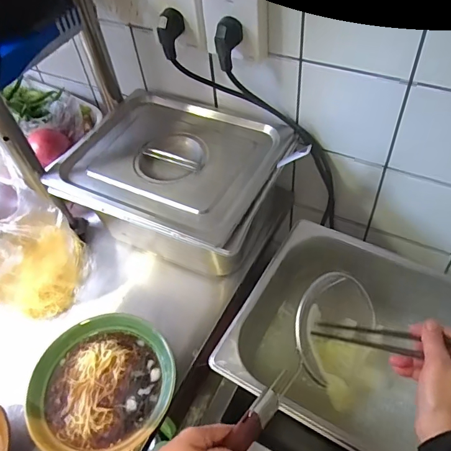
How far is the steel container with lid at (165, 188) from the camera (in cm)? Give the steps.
Edge pixels: (53, 164), (252, 247)
Real size ≈ 35.4 cm
Size in the image = sqrt((252 - 53)^2 + (247 - 164)^2) = 216 px
Focal length ≈ 420 px
Distance = focal length * real size / size in the image = 420 * 35.4 / 216 = 68.8 cm
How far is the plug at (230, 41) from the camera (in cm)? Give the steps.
Edge pixels: (233, 17), (222, 71)
Real size ≈ 7.5 cm
Size in the image = sqrt((233 - 222)^2 + (71 - 17)^2) = 55 px
Distance = focal length * real size / size in the image = 420 * 7.5 / 55 = 57.3 cm
